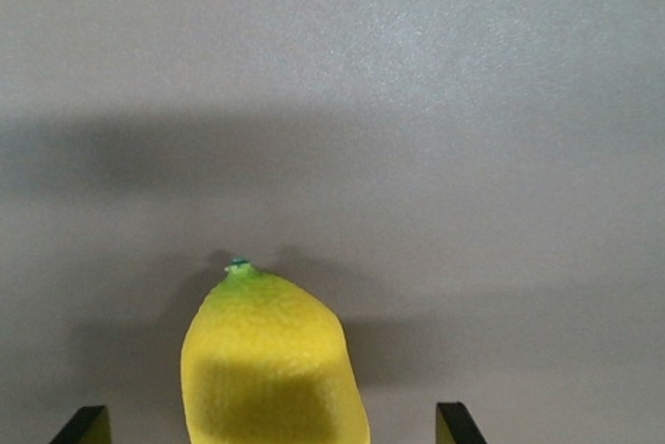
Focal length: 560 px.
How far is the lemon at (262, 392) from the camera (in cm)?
17.9
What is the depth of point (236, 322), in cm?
17.4
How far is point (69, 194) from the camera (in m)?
0.203
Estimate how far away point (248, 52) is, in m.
0.194
